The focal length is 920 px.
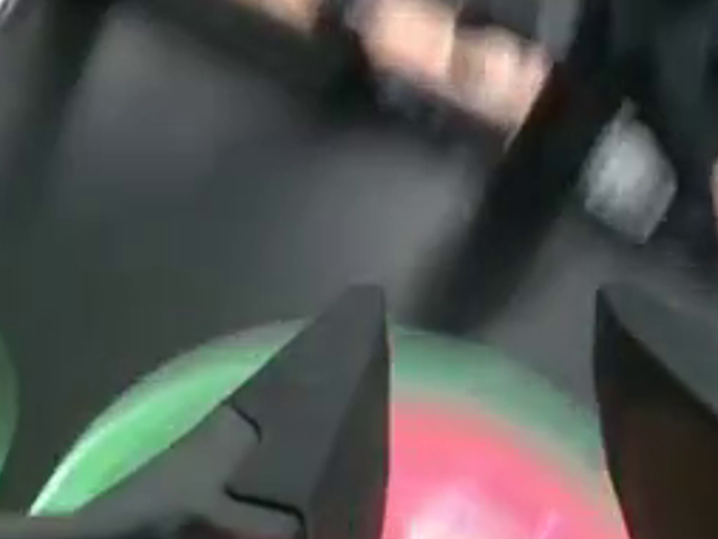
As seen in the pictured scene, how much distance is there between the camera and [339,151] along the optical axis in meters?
0.578

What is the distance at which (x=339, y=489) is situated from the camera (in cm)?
7.3

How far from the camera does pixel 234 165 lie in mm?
527

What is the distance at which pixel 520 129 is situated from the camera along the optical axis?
64.8 cm

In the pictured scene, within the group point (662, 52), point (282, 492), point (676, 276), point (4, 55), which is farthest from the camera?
point (676, 276)

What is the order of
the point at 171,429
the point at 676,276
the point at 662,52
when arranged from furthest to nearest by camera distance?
the point at 676,276 → the point at 171,429 → the point at 662,52

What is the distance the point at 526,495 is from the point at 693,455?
28.8 cm

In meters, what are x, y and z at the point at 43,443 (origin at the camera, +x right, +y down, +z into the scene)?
(-0.118, 0.065, 0.357)

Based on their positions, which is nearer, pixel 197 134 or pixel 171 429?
pixel 171 429

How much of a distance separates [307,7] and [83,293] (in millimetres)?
343

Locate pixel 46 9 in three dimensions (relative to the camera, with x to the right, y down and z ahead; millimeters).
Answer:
(-198, -165, 579)

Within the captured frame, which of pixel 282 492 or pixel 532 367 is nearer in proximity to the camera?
pixel 282 492

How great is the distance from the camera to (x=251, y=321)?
442 mm

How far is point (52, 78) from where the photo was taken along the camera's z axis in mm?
528

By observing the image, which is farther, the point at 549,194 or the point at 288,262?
the point at 549,194

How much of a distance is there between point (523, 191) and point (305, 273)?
20.5 cm

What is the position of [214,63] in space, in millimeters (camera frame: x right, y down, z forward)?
(-95, -136, 601)

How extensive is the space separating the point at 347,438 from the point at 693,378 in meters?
0.030

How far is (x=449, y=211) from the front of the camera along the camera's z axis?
1.874 feet

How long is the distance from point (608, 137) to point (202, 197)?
11.51 inches

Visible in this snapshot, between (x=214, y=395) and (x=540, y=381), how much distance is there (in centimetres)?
20.5

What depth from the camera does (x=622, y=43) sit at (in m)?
0.300

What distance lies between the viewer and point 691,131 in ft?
0.943
